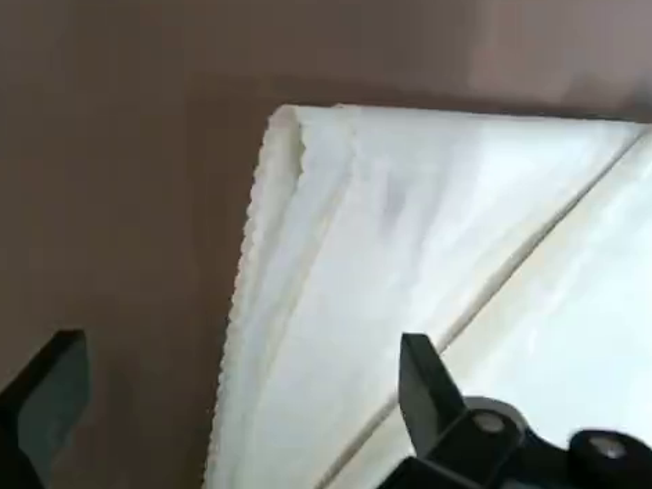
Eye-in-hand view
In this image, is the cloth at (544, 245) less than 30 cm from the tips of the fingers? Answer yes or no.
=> Yes
